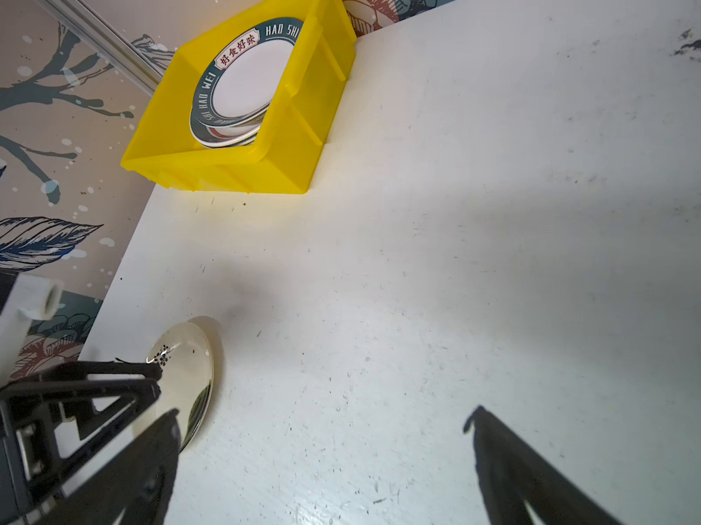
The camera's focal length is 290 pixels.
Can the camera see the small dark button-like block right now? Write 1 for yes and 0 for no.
0

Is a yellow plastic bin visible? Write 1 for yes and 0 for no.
1

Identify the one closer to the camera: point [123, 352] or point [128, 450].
Point [128, 450].

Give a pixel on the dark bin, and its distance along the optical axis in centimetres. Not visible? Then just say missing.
missing

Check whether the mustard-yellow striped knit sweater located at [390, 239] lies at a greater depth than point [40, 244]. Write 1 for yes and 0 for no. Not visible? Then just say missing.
missing

